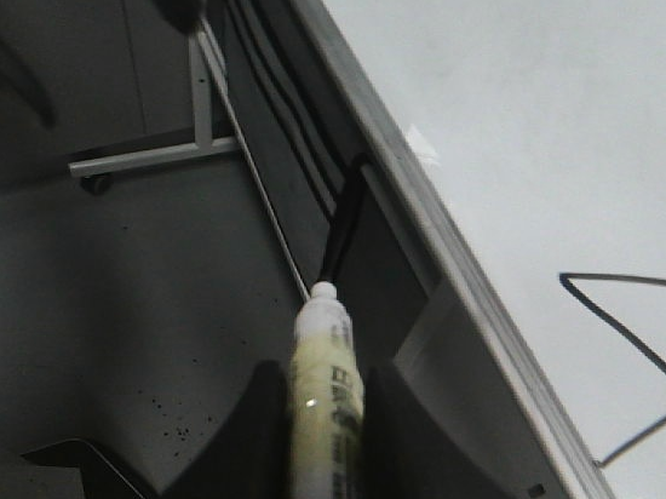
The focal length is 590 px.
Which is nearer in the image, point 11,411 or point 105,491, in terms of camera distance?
point 105,491

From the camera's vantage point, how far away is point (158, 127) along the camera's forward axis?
4.254 ft

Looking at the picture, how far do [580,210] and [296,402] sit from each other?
0.260 m

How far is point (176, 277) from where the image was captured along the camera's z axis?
1.297 meters

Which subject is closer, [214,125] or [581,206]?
[581,206]

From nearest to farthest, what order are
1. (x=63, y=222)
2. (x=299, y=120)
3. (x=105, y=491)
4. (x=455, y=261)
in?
(x=455, y=261) → (x=299, y=120) → (x=105, y=491) → (x=63, y=222)

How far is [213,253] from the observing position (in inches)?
52.64

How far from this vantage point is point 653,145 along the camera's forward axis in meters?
0.303

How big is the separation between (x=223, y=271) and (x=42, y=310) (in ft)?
1.210

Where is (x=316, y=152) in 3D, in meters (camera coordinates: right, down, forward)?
(-0.017, -0.101, 0.614)

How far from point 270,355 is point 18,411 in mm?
473

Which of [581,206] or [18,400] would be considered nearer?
[581,206]

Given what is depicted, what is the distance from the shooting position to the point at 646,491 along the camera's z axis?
0.275m

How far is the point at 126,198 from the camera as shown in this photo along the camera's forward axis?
1.388 metres

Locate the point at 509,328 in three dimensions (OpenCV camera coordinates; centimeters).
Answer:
(9.4, 4.3, 31.9)

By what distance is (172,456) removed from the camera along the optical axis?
1102 millimetres

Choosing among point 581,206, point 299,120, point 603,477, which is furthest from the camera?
point 299,120

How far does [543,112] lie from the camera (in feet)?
1.109

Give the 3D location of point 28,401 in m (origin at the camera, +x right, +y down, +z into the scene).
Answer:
(-0.567, 0.283, 1.114)

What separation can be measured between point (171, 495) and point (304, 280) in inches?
27.35

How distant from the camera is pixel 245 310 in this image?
127.4cm

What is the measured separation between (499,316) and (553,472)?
0.264 feet

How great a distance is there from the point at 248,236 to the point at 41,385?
51.7cm
